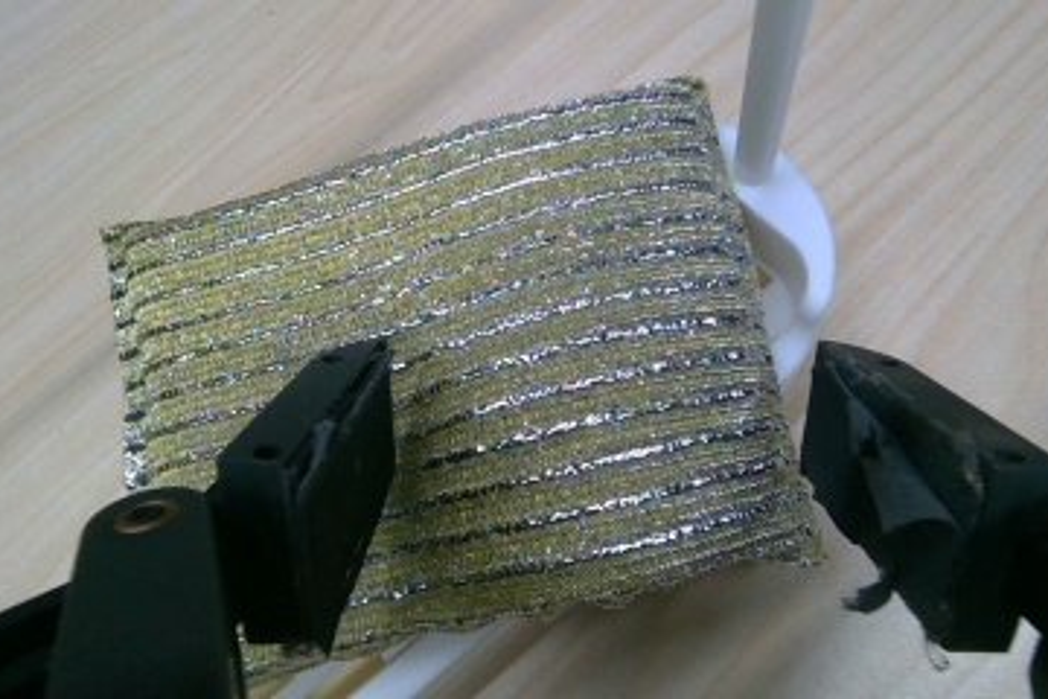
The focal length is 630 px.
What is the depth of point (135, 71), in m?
0.200
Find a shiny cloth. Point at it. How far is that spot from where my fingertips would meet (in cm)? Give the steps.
Where the fingertips would meet: pixel (598, 391), depth ~ 11.4 cm
Shiny cloth: pixel (525, 243), depth ~ 11.2 cm
Forward = object depth - fingertip depth = 11.2 - 11.4 = -0.2 cm
Right of the fingertips ~ -1.3 cm
Down from the fingertips ~ -2.6 cm
Total distance = sqrt(forward**2 + right**2 + down**2) = sqrt((-0.2)**2 + (-1.3)**2 + (-2.6)**2) = 2.9 cm
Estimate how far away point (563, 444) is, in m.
0.100
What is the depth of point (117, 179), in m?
0.186
